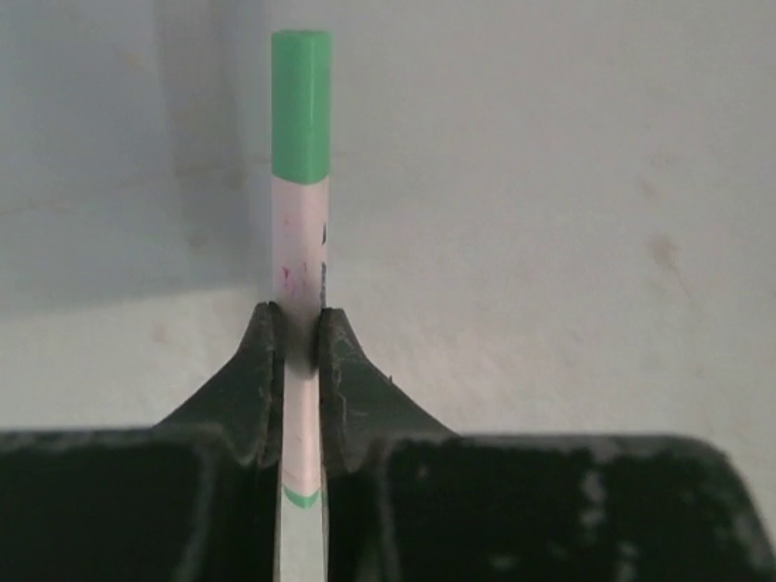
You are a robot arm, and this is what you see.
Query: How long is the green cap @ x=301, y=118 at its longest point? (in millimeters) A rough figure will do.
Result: Around 30 mm, longest side.
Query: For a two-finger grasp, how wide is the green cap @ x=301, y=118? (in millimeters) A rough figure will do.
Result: Looks like 12 mm.
